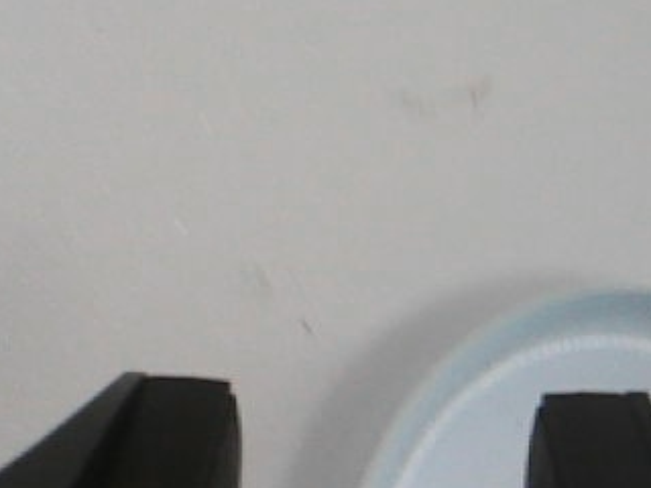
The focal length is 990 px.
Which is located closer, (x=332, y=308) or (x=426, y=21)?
(x=332, y=308)

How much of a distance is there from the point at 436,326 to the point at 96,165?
11.4 centimetres

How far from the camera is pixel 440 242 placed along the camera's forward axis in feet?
1.036

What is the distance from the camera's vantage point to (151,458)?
101 millimetres

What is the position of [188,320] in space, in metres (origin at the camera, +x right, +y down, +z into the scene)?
(-0.040, 0.023, 0.300)

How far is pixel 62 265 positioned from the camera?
0.298 m

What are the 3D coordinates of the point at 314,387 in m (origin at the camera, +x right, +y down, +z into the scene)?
(-0.003, 0.043, 0.300)

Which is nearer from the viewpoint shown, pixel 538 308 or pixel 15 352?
pixel 15 352

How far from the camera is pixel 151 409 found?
4.31 inches

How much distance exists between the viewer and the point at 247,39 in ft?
1.050

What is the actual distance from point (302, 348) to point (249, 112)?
76 mm

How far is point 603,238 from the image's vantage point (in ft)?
1.066

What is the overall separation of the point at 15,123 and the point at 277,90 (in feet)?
0.258

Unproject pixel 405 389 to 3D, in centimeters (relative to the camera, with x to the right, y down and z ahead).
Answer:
(2.5, 4.4, 30.3)

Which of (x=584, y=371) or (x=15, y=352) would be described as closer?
(x=15, y=352)

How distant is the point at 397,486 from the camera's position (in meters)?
0.296

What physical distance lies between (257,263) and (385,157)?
0.054 meters

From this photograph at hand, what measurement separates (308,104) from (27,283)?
10.0 centimetres

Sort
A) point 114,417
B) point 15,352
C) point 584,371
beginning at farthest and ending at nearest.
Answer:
point 584,371
point 15,352
point 114,417

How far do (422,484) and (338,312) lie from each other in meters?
0.057

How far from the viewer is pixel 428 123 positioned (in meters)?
0.324

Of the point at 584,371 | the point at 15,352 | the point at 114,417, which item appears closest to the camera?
the point at 114,417

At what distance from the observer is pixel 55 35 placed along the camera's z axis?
31.1 cm
